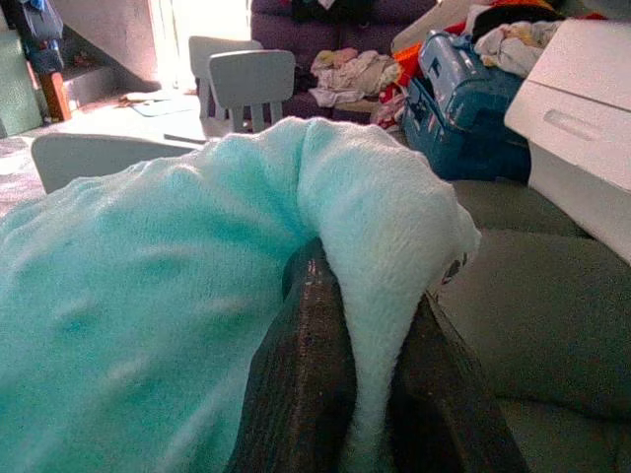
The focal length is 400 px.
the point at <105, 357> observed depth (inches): 3.4
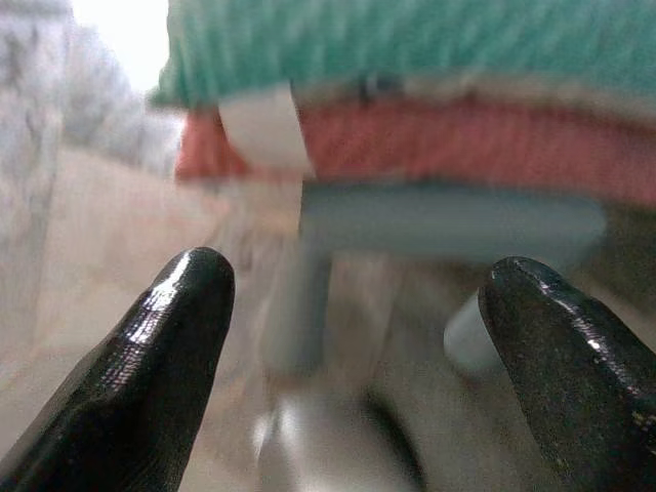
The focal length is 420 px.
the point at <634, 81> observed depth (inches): 10.5
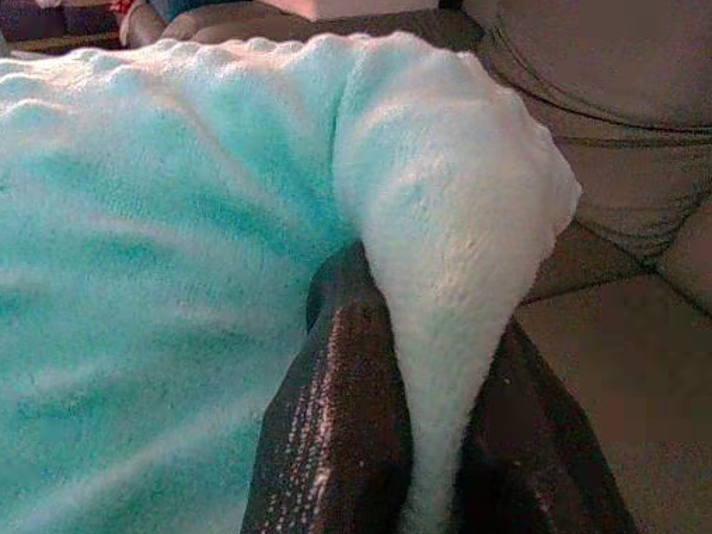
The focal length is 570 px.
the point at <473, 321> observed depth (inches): 2.5
